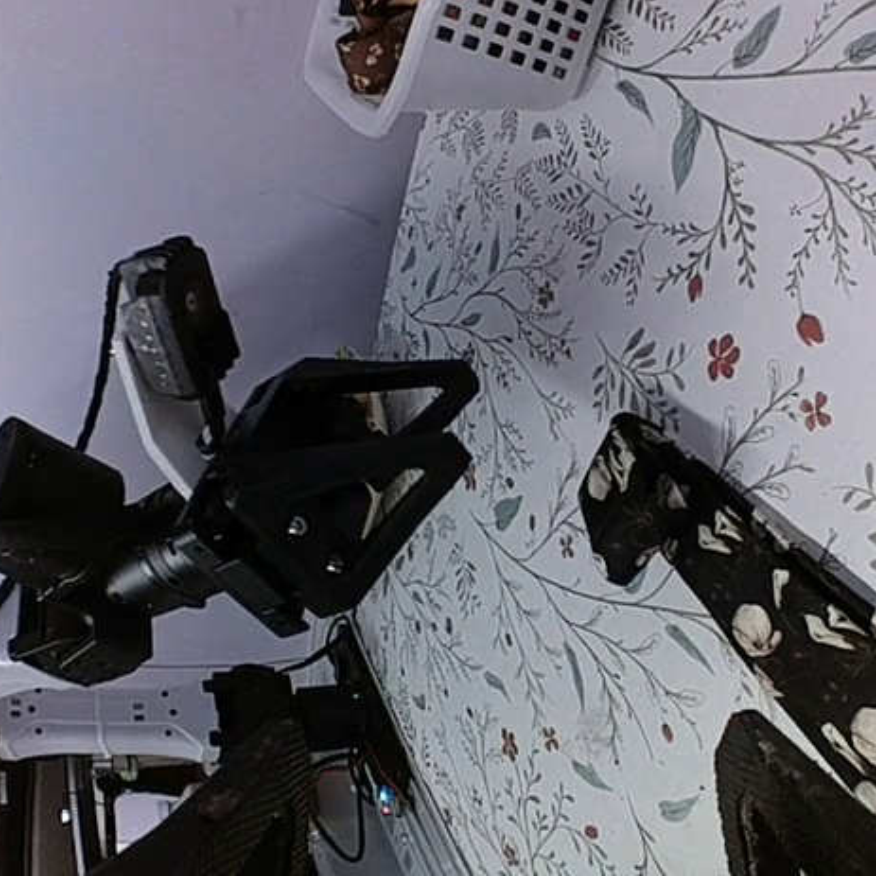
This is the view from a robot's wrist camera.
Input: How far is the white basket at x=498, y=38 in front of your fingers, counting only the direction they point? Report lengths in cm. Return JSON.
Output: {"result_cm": 24.0}
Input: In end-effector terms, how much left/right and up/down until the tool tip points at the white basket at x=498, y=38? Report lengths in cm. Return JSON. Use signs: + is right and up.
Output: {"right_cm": -0.3, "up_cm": 13.2}
